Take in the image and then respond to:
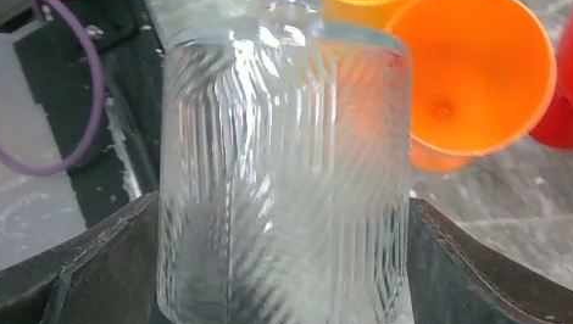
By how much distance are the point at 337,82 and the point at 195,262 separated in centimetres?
5.2

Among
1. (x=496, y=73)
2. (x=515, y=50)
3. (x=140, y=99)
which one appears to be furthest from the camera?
(x=140, y=99)

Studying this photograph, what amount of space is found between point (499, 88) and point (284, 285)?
9.20 inches

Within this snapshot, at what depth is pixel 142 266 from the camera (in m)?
0.125

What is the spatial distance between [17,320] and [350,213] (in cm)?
6.9

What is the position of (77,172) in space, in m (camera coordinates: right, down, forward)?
(-0.180, 0.009, 0.464)

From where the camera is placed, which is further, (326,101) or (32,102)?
(32,102)

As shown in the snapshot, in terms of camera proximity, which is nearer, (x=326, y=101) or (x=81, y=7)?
(x=326, y=101)

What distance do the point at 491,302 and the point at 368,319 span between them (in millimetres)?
51

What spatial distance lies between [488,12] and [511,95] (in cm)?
5.0

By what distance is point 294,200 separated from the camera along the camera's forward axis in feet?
0.379

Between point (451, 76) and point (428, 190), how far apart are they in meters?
0.107

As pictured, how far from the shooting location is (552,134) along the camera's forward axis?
1.257 feet

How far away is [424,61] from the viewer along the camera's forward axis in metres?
0.321

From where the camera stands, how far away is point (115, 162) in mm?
457

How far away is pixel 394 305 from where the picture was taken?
0.132m

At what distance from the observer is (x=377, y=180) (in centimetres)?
12.3

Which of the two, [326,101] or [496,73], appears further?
[496,73]

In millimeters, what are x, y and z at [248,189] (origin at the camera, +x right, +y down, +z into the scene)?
(-8, 6, 116)

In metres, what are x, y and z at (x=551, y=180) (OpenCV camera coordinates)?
(0.200, 0.014, 0.390)

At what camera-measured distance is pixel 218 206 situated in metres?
0.119

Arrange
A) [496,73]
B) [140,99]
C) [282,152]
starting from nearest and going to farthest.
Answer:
[282,152]
[496,73]
[140,99]

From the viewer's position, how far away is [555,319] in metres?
0.066
